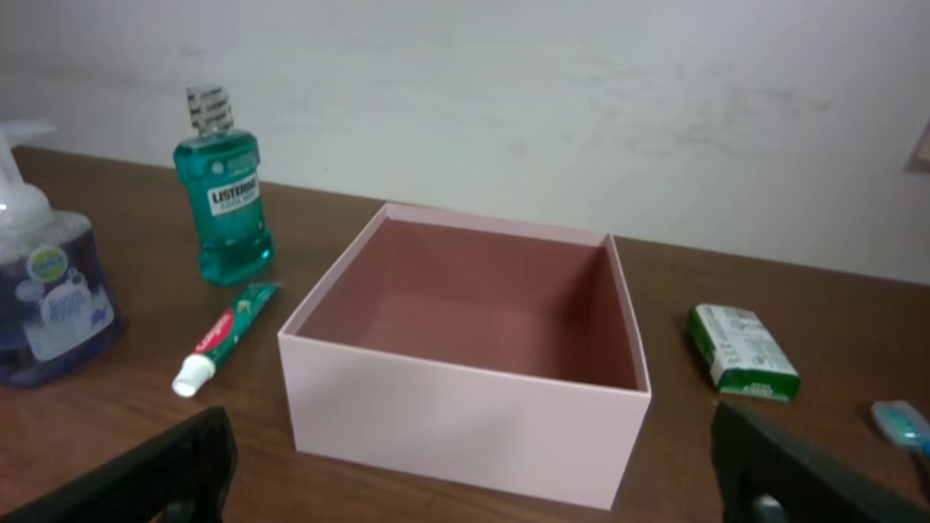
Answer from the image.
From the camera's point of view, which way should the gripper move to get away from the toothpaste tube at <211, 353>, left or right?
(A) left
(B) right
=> (B)
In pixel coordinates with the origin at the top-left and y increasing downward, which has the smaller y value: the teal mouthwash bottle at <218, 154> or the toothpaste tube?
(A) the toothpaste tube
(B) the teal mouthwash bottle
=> (B)
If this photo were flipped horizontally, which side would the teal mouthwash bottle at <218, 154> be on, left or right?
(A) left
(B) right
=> (B)
